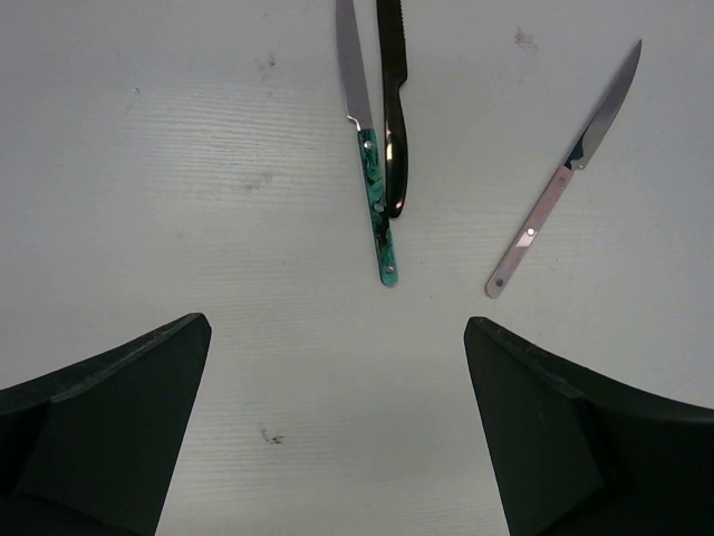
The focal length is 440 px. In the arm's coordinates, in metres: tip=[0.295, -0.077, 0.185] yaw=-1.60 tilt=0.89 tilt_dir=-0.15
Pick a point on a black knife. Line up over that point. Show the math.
Black knife: at (391, 21)
Where the gripper would land: (311, 298)
Offset right in the image ≈ 0.055 m
Offset up in the image ≈ 0.201 m
Image right, in the arm's axes = (cos(yaw), sin(yaw)) = (cos(-1.60), sin(-1.60)) = (-0.029, -1.000)
Image up, in the arm's axes = (-sin(yaw), cos(yaw)) = (1.000, -0.029)
Move = offset right × image right + offset up × image up = 0.055 × (-0.029, -1.000) + 0.201 × (1.000, -0.029) = (0.199, -0.061) m
Target = tip + move = (0.295, -0.077) + (0.199, -0.061) = (0.494, -0.138) m
Length of the move = √(0.199² + (-0.061)²) = 0.208 m
Lined up before the move (within 0.02 m)? 0.208 ≥ 0.02, so no
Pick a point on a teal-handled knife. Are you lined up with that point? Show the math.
Teal-handled knife: at (348, 36)
Where the gripper would land: (311, 298)
Offset right in the image ≈ 0.024 m
Offset up in the image ≈ 0.190 m
Image right, in the arm's axes = (cos(yaw), sin(yaw)) = (cos(-1.60), sin(-1.60)) = (-0.029, -1.000)
Image up, in the arm's axes = (-sin(yaw), cos(yaw)) = (1.000, -0.029)
Move = offset right × image right + offset up × image up = 0.024 × (-0.029, -1.000) + 0.190 × (1.000, -0.029) = (0.189, -0.030) m
Target = tip + move = (0.295, -0.077) + (0.189, -0.030) = (0.484, -0.107) m
Length of the move = √(0.189² + (-0.030)²) = 0.191 m
Lined up (within 0.02 m)? 0.191 ≥ 0.02, so no
